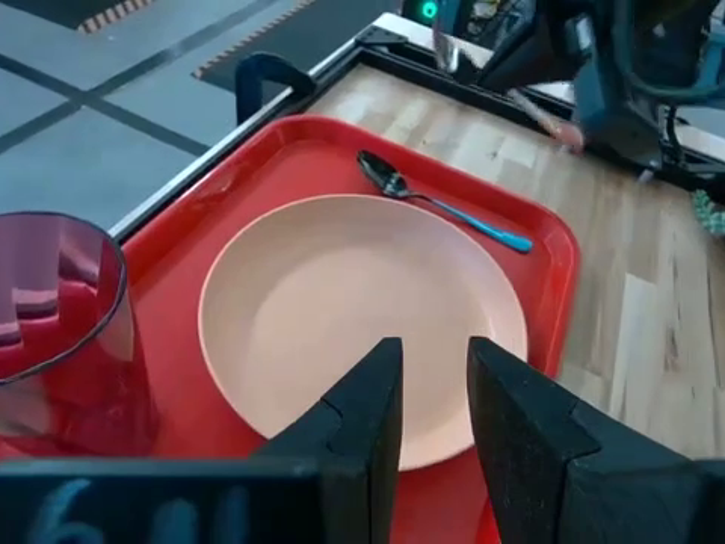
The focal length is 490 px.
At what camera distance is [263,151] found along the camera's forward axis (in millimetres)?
527

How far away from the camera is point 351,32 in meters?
2.679

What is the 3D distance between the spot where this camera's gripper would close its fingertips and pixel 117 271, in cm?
18.3

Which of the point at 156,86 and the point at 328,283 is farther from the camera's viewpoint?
the point at 156,86

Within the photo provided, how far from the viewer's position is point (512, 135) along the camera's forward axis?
2.113ft

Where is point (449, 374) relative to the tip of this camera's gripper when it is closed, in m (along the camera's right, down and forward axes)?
(0.052, 0.062, 0.280)

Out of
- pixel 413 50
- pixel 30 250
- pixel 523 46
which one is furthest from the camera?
pixel 413 50

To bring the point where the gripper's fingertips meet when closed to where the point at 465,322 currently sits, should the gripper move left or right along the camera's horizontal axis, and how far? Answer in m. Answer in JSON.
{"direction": "right", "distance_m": 0.072}

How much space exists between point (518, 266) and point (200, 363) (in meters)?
0.309

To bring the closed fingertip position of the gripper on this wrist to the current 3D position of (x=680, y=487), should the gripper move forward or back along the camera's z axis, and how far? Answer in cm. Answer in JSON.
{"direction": "back", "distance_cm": 7.0}

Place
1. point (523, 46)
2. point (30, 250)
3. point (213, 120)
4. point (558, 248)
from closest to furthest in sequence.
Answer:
1. point (30, 250)
2. point (523, 46)
3. point (558, 248)
4. point (213, 120)

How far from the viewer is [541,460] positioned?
0.064 m

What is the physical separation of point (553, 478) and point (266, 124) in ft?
1.814

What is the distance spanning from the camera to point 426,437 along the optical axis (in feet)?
1.137

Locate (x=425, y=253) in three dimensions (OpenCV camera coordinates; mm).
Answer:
(59, -18, 456)

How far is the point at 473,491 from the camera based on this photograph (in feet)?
1.103

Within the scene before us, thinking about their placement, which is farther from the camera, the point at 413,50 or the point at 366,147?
the point at 413,50

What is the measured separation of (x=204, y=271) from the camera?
1.411 ft

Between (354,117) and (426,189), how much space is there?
0.151 metres

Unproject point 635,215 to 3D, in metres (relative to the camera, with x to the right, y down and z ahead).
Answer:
(0.330, -0.069, 0.567)

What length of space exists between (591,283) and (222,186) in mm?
381

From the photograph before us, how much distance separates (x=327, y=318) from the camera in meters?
0.409

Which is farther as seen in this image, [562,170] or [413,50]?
[413,50]

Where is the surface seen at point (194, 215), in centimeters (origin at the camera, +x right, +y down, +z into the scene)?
(-15.3, -5.2, 45.8)

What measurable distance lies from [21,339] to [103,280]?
0.058 meters

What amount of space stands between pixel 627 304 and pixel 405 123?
0.344 metres

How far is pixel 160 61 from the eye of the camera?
2.261 m
